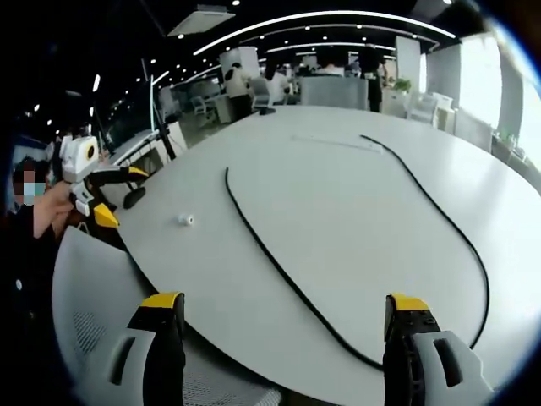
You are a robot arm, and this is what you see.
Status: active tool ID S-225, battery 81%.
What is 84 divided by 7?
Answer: 84 divided by 7 is 12.
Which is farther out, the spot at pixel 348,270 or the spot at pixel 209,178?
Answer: spot at pixel 209,178
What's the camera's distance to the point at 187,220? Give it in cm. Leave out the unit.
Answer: 33.7
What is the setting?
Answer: A white table in an office.
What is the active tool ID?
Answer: The active tool ID is S-225.
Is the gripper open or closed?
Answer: The gripper is open.
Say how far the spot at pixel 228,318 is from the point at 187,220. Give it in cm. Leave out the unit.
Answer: 22.2
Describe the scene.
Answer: A long black cable lies in a loose curve on a large white table, with a small white object and a thin pale strip nearby. Gripper jaws with yellow tips are at the bottom of the view, and a person at the left holds a similar white, black and yellow device. Behind the table is an office with people, chairs and ceiling lights.
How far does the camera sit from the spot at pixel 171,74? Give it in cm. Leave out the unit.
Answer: 335.2
